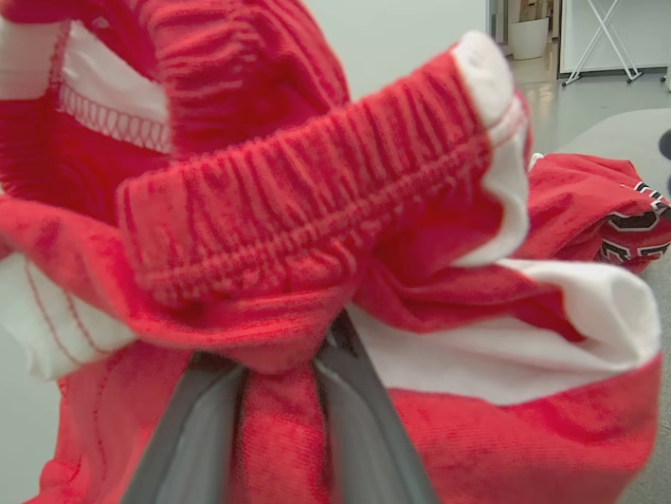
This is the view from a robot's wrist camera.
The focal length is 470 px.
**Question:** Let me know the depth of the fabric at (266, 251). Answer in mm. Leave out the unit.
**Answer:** 67

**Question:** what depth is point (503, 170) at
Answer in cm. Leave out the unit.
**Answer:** 8.2

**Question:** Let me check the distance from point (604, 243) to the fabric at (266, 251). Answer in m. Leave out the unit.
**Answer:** 0.451

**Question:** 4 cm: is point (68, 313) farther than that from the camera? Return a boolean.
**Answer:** True

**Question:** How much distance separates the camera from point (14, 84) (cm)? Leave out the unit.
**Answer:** 8.8

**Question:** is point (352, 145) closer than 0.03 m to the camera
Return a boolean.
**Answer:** False

